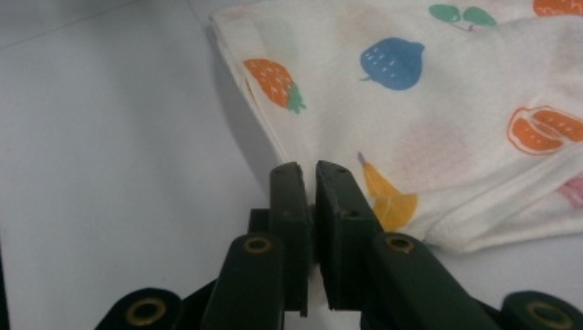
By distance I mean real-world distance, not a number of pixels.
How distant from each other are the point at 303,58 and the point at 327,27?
2.5cm

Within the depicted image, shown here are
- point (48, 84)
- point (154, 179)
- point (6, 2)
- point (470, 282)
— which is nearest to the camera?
point (470, 282)

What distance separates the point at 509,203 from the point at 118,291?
0.438ft

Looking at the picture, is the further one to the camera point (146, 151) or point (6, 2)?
point (6, 2)

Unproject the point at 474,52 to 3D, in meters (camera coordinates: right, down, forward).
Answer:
(0.082, -0.050, 0.155)

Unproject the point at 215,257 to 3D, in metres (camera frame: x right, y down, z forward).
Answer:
(-0.028, 0.034, 0.121)

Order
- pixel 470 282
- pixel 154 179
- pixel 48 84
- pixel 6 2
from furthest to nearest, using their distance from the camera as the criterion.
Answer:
pixel 6 2 > pixel 48 84 > pixel 154 179 > pixel 470 282

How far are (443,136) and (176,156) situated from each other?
4.13 inches

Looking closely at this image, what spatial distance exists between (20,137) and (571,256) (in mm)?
209

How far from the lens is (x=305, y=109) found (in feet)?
0.43

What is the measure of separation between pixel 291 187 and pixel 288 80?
68mm

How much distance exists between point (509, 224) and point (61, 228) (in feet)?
0.51

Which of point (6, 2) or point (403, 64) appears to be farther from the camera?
point (6, 2)

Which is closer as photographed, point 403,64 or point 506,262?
point 506,262

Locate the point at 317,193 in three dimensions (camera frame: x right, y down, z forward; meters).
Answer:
(0.007, 0.008, 0.093)

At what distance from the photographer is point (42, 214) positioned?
0.13 meters

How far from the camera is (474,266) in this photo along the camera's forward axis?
0.10m

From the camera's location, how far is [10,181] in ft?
0.44

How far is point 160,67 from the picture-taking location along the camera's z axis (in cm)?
15.8

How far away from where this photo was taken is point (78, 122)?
5.73 inches

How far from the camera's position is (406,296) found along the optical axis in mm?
54

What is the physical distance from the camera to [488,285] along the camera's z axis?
0.10m

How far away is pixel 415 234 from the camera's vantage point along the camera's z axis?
10.5 cm
